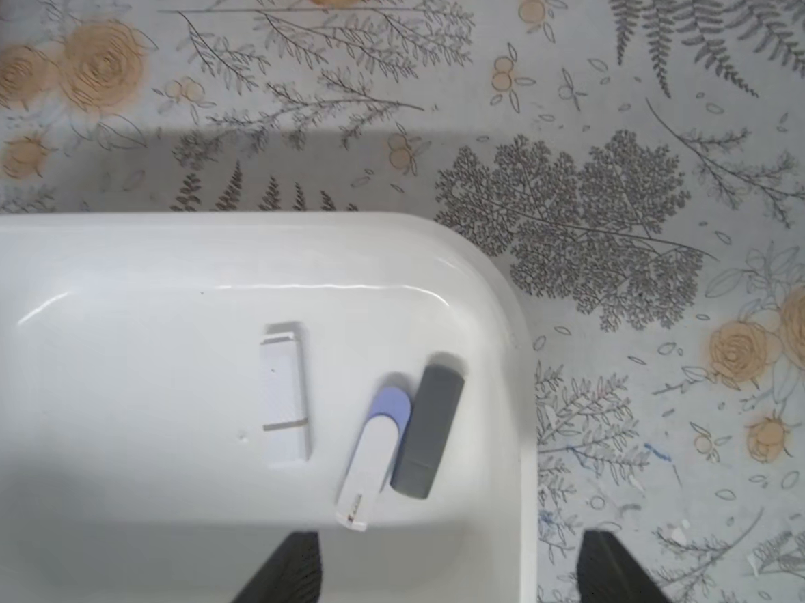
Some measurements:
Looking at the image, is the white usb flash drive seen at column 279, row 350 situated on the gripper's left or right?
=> left
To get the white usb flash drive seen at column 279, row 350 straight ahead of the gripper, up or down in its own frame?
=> down
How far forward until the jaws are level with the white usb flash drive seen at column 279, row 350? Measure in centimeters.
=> 11.2
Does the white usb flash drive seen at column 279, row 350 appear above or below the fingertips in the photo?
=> above
